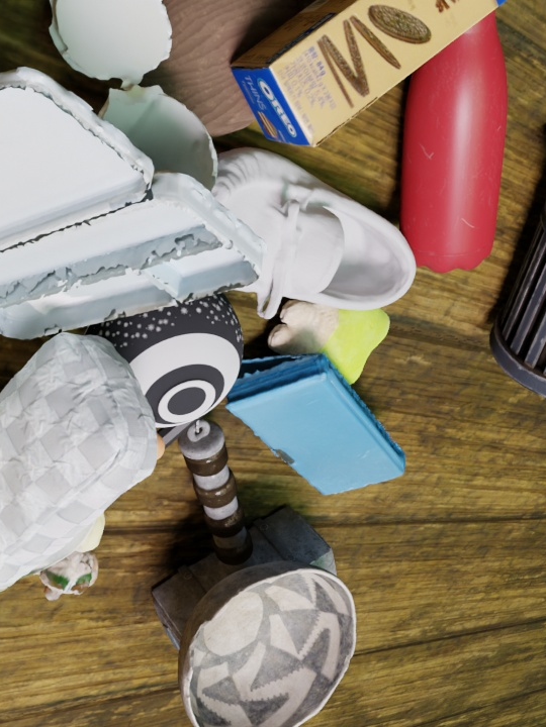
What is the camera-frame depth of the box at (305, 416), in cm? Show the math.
Edge pixels: (253, 359), (384, 481)
Actual size across the view ≈ 15.9 cm
Size in the image = sqrt((384 - 253)^2 + (481 - 359)^2) = 179 px
Focal length ≈ 930 px
Distance = focal length * actual size / size in the image = 930 * 15.9 / 179 = 82.6 cm
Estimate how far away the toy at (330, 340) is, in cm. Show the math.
Edge pixels: (282, 306), (377, 346)
Actual size across the view ≈ 8.7 cm
Size in the image = sqrt((377 - 282)^2 + (346 - 306)^2) = 103 px
Distance = focal length * actual size / size in the image = 930 * 8.7 / 103 = 78.6 cm
